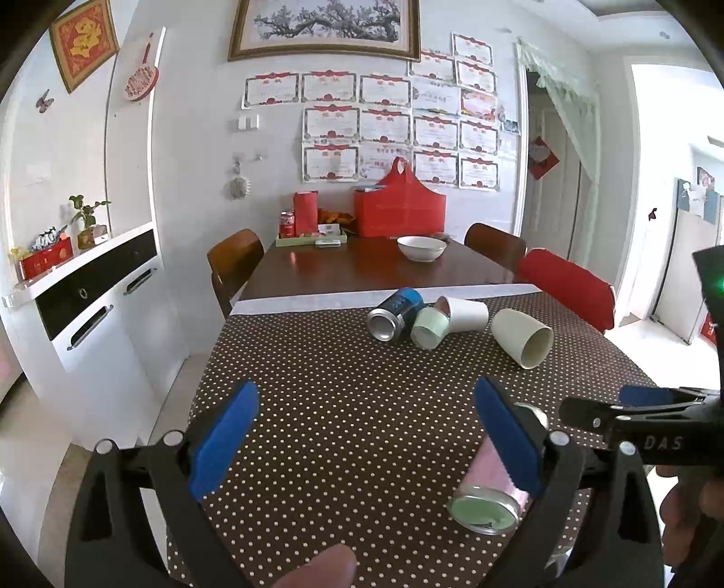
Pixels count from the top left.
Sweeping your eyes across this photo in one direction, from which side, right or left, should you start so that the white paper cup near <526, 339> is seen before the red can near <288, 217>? right
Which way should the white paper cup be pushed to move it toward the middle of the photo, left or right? left
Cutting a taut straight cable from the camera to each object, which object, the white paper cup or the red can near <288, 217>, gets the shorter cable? the white paper cup
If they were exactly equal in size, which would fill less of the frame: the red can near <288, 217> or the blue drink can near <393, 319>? the red can
